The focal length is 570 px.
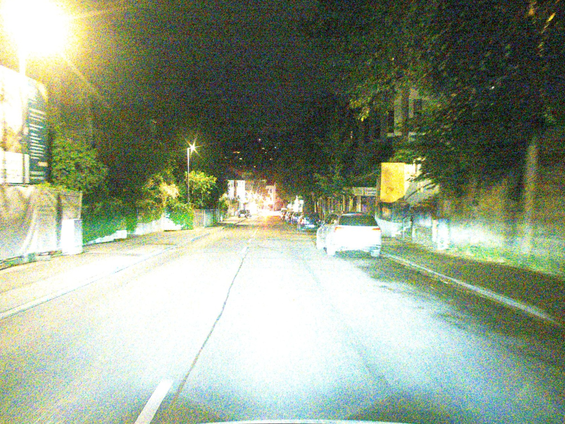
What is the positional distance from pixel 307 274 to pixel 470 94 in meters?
6.96

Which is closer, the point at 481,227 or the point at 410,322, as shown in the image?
the point at 410,322

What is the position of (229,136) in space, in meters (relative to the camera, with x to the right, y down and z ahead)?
(-4.65, -6.26, 50.00)

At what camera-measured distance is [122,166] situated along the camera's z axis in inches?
1412

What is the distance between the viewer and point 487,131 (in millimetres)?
14975

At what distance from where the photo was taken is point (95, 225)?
75.0 ft

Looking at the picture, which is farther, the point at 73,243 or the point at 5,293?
the point at 73,243

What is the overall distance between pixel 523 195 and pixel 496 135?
1.69 meters

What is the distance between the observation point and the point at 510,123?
14.3 metres

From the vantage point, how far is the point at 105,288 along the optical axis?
11.5m

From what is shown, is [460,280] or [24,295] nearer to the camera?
[24,295]

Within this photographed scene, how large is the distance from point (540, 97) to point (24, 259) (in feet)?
44.0

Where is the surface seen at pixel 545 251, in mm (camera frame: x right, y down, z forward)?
(6018, 861, 13042)

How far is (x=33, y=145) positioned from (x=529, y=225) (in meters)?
13.9

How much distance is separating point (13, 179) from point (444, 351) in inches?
519

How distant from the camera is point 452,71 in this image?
15.7 metres

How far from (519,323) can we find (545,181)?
6.27m

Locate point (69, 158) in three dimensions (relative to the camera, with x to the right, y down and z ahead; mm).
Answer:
(-7617, -1816, 20385)

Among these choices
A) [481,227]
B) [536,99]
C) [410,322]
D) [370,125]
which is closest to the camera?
[410,322]

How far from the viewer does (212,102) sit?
2025 inches

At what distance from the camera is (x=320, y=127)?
49.2 metres

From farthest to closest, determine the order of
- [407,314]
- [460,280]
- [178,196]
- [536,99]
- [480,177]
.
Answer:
[178,196] > [480,177] > [536,99] > [460,280] > [407,314]

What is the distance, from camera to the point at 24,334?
7260mm
